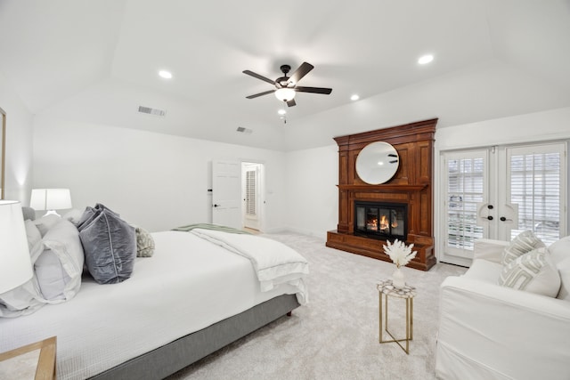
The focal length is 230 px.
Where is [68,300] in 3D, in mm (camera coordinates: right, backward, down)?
(-1186, -1268, 604)

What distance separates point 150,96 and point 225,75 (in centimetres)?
155

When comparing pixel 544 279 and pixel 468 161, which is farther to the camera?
pixel 468 161

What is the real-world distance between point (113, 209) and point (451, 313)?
5.07m

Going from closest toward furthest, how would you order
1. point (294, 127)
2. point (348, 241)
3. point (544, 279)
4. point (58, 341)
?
point (58, 341) → point (544, 279) → point (348, 241) → point (294, 127)

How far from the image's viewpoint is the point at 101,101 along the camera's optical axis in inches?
143

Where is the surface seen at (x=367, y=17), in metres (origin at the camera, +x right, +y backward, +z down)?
(0.77, -2.15, -1.61)

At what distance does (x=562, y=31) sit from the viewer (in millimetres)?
1876

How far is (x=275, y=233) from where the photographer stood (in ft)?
21.8

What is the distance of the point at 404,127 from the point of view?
14.1ft

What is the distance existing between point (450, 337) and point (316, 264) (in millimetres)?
2473

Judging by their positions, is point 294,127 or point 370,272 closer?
point 370,272

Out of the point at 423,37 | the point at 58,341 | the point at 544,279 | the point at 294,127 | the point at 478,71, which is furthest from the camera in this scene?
the point at 294,127

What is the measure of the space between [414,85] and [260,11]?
8.59 feet

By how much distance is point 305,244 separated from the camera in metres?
5.36

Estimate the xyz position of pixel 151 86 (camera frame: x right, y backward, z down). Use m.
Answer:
(-2.06, -3.59, -1.60)

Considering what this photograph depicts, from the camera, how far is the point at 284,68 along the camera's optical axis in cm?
289

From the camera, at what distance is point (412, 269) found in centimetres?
374

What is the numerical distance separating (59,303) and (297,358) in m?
1.57

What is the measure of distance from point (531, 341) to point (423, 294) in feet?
5.45

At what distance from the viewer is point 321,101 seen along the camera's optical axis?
167 inches

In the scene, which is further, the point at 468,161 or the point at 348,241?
the point at 348,241

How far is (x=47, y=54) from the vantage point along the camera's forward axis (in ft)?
7.10
